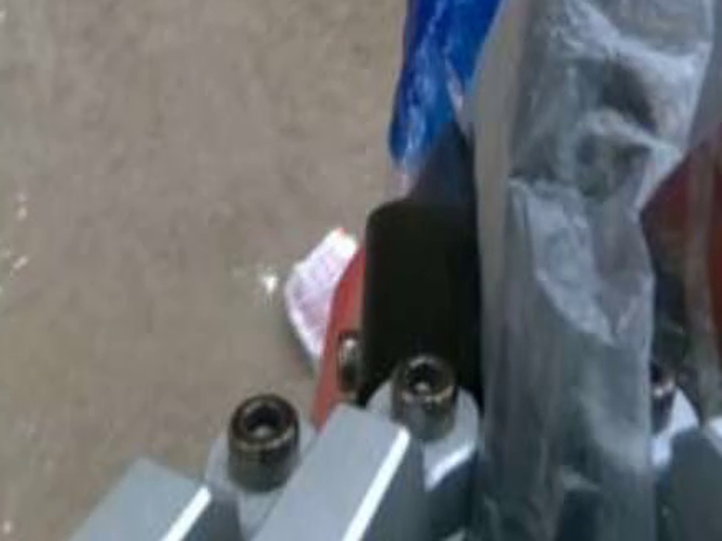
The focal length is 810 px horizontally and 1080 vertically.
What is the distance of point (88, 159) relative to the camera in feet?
1.421

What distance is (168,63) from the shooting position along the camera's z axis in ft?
1.506

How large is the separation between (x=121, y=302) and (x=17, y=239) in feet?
0.184

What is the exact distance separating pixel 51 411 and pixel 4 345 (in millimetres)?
34

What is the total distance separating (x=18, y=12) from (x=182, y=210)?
0.123 metres

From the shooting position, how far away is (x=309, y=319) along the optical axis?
0.434m

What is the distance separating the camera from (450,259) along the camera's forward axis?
0.374 feet

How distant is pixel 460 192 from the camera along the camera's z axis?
12.1cm

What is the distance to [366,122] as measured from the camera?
480mm

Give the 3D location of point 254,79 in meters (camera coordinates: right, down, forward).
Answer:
(-0.061, -0.083, 0.469)

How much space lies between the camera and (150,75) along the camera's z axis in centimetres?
45.5

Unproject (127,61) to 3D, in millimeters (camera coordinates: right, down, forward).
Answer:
(-129, -88, 453)

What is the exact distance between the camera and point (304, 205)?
1.496 feet

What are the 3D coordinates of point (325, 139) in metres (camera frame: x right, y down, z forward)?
(-0.019, -0.058, 0.471)

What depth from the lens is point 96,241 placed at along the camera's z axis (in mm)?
423

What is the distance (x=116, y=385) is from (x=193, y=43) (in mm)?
154
